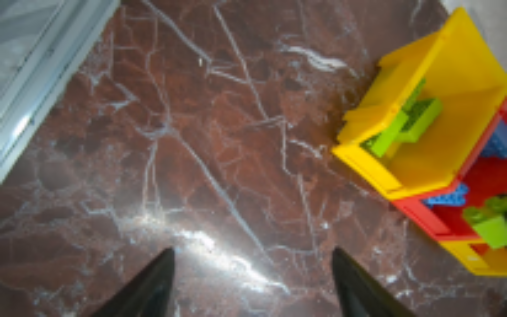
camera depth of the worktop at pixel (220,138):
0.233 m
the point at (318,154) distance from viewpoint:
0.262 m
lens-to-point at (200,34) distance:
0.214 m
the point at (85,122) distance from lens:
0.203 m
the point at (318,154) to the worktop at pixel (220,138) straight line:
0.144 m
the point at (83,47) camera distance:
0.197 m
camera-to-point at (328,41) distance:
0.244 m
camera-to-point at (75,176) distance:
0.208 m
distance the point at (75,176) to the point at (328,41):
0.356 m
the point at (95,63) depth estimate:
0.198 m
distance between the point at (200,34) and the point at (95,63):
0.120 m
